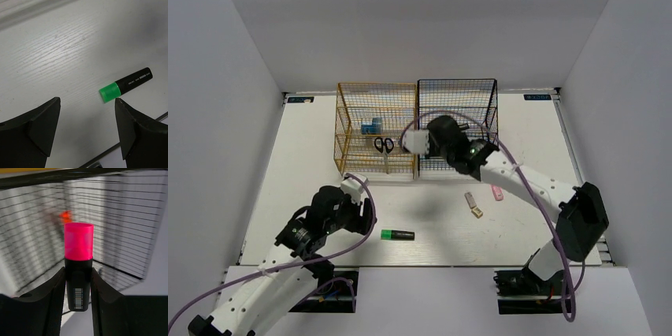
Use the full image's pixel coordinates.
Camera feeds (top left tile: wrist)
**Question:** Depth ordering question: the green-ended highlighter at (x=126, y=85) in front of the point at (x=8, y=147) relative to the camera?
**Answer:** No.

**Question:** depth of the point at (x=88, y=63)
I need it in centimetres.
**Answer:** Approximately 24.9 centimetres.

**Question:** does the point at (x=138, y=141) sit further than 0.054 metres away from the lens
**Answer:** Yes.

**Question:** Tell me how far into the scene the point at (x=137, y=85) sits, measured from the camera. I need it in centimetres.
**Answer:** Approximately 25.1 centimetres.

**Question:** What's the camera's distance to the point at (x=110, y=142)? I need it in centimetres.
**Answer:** Approximately 25.6 centimetres.

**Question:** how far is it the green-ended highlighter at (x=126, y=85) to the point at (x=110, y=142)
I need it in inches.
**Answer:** Approximately 4.4 inches.

